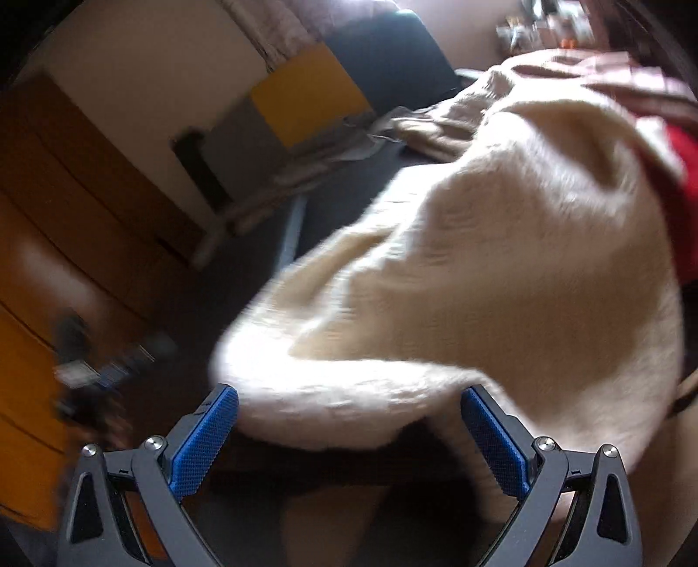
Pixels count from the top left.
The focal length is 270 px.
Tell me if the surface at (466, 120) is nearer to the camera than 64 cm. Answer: yes
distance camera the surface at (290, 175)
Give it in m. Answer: roughly 0.874 m
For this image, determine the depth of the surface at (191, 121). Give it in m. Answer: roughly 1.018 m
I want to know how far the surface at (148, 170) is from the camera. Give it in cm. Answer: roughly 121.1 cm
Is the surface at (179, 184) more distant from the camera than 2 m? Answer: no
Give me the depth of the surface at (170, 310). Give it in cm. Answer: roughly 71.8 cm
